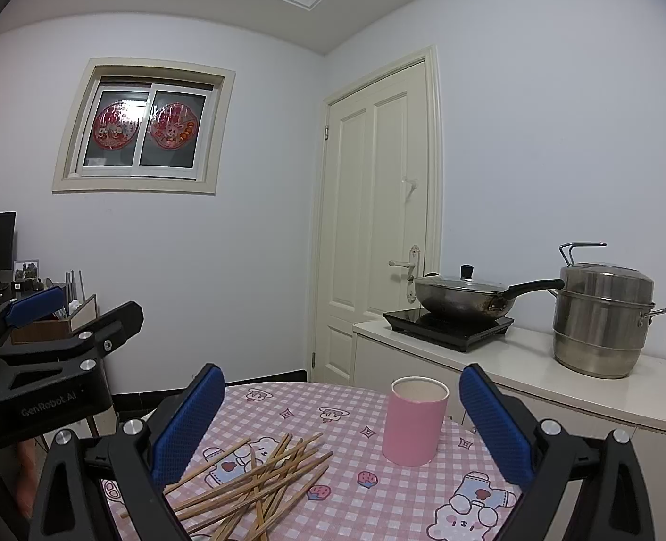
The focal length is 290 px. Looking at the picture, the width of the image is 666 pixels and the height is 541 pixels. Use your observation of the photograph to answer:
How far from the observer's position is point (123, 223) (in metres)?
1.285

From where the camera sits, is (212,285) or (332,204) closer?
(212,285)

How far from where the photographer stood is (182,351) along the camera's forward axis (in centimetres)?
151.4

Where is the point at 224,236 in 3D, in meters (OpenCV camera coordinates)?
(-0.633, -0.205, 1.623)

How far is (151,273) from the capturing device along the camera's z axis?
4.583 feet

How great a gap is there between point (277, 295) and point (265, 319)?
0.559 ft

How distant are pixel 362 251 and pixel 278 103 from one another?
1166mm

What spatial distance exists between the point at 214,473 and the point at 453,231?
1.113m

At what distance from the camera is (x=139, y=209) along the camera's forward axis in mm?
1334

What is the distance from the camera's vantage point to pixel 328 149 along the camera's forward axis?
1.803m

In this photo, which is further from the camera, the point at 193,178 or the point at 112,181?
the point at 193,178

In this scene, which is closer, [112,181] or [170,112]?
[112,181]

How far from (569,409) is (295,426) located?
48.5 cm

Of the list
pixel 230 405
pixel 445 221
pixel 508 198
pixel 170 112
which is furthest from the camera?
pixel 170 112

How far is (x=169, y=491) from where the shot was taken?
0.225m

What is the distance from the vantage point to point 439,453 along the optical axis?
34.4 centimetres

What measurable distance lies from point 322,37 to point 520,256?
1.982m

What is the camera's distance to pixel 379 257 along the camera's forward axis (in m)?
1.443

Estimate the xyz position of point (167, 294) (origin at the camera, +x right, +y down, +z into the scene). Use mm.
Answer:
(-936, 127, 1456)

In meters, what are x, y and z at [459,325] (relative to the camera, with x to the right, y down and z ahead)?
(0.330, 0.141, 0.705)

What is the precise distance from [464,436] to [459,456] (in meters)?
0.059

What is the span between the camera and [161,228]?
1414 millimetres

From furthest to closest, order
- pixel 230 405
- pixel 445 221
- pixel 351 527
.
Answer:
1. pixel 445 221
2. pixel 230 405
3. pixel 351 527
